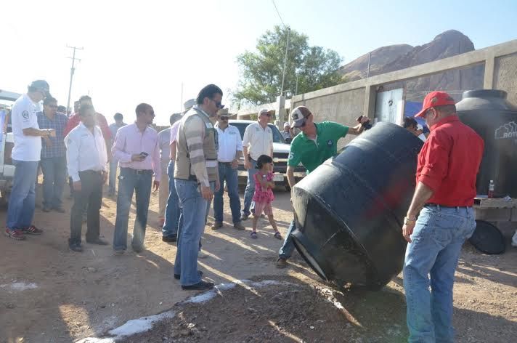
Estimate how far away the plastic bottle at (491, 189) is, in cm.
582.0
